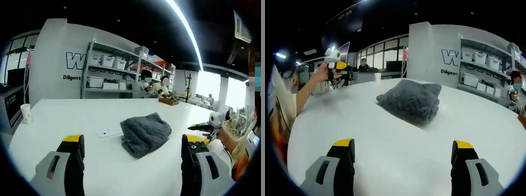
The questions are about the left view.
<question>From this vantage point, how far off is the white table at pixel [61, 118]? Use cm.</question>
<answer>34.3 centimetres</answer>
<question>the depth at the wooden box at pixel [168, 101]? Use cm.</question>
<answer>121.6 centimetres</answer>
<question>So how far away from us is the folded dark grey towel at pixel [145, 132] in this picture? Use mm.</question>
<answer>295 millimetres</answer>
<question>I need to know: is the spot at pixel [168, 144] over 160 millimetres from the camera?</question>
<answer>yes</answer>
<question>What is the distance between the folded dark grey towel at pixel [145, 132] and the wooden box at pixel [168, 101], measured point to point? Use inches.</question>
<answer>41.3 inches</answer>
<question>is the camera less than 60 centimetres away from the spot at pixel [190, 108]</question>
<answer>no</answer>
